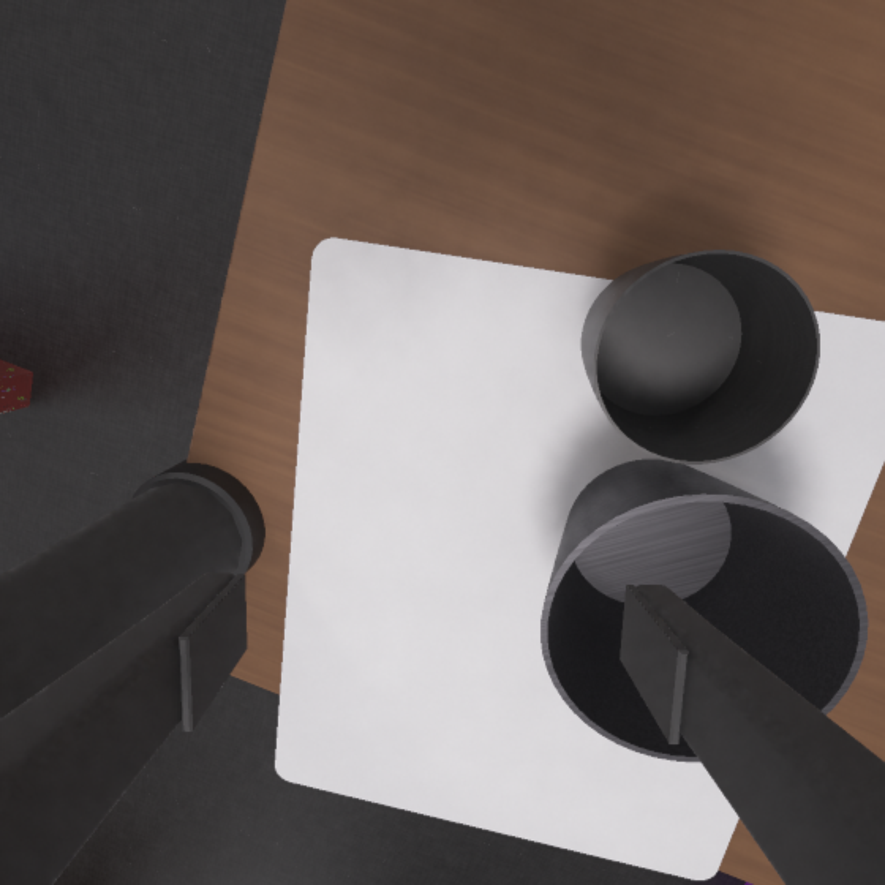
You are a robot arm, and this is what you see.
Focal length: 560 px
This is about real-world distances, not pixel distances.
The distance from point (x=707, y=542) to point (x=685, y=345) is 4.8 inches.
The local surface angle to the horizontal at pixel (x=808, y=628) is 80°.
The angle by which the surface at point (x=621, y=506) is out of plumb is 8°.
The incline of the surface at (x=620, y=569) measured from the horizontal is 0°.
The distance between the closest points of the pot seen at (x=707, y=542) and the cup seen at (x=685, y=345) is 0.4 inches.
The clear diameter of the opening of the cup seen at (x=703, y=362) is 3.4 inches.
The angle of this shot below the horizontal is 72°.
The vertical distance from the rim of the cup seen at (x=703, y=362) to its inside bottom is 3.0 inches.
